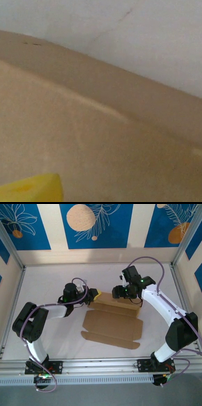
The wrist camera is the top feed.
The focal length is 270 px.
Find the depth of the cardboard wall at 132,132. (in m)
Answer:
0.104 m
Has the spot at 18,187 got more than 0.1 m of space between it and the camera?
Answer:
No
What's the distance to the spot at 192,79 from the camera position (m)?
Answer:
0.247 m
